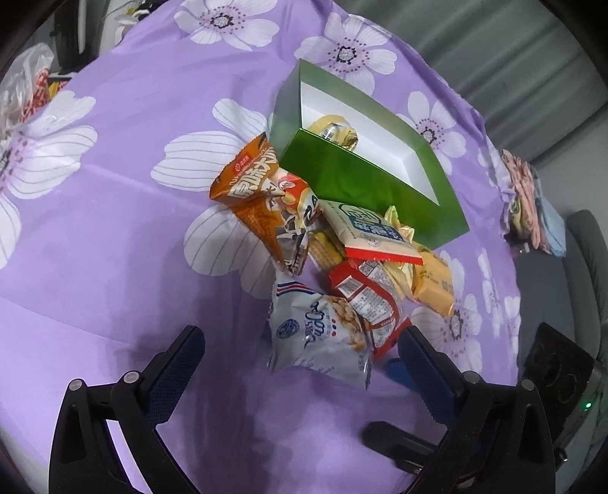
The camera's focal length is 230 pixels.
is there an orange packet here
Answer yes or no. yes
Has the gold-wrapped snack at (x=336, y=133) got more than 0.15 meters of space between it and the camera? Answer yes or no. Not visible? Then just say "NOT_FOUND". yes
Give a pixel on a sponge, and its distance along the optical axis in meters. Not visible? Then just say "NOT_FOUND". NOT_FOUND
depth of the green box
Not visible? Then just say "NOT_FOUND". Close to 0.191 meters.
